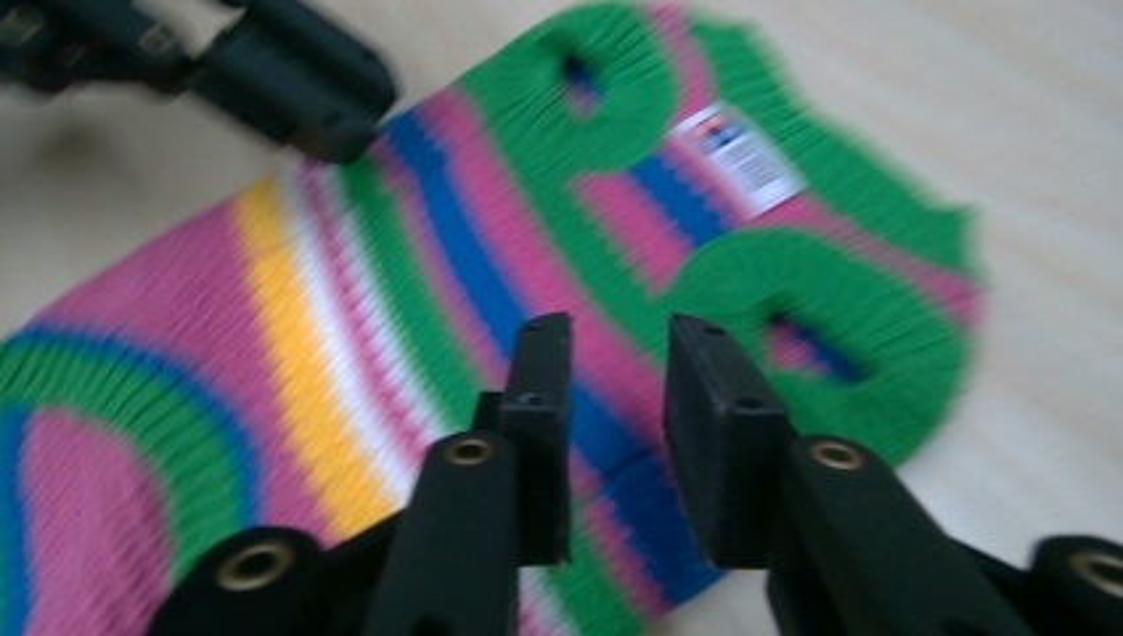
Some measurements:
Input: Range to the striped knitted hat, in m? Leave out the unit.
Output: 0.159
